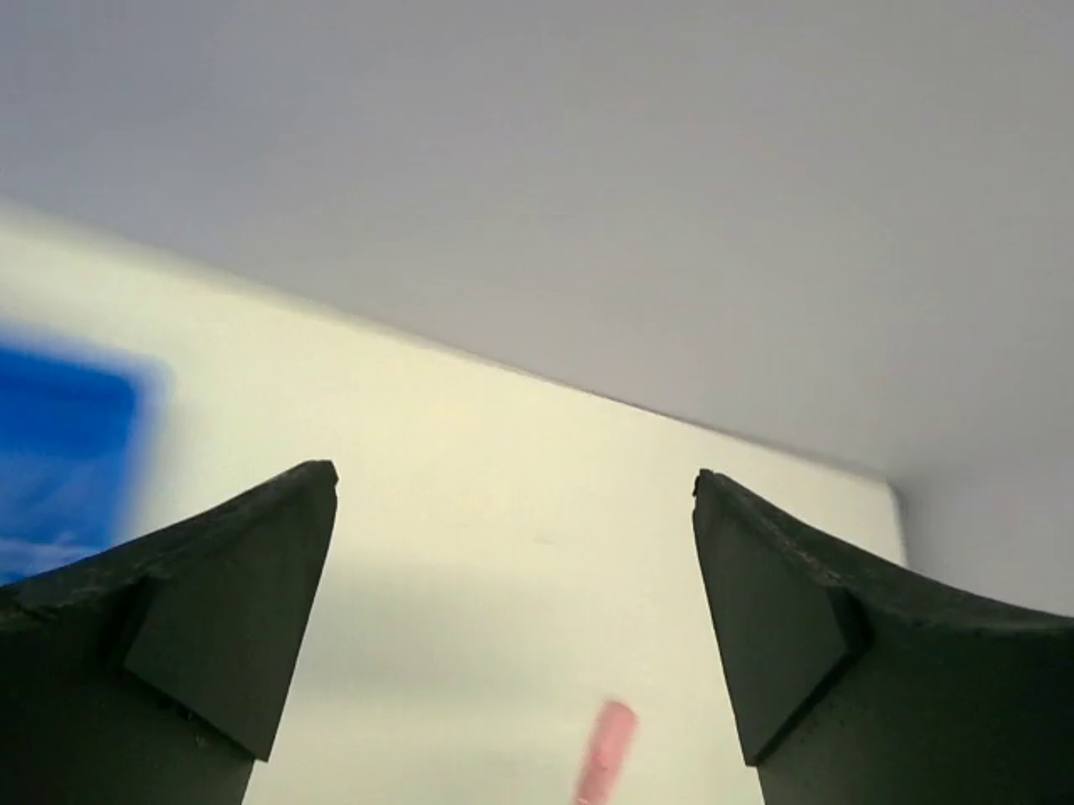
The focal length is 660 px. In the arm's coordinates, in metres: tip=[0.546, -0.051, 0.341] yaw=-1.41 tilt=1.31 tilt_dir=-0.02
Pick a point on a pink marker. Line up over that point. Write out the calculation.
Pink marker: at (604, 757)
Spot straight below the gripper: (226, 595)
Offset right in the picture ~ 0.291 m
Offset up in the picture ~ -0.104 m
Picture right, in the arm's axes = (cos(yaw), sin(yaw)) = (cos(-1.41), sin(-1.41)) = (0.160, -0.987)
Picture up, in the arm's axes = (-sin(yaw), cos(yaw)) = (0.987, 0.160)
Move = offset right * picture right + offset up * picture up = 0.291 * (0.160, -0.987) + (-0.104) * (0.987, 0.160) = (-0.056, -0.304) m
New position = tip + move = (0.546, -0.051) + (-0.056, -0.304) = (0.490, -0.355) m
Length of the move = sqrt((-0.056)**2 + (-0.304)**2) = 0.309 m
Lined up before the move (within 0.02 m)? 0.309 >= 0.02, so no
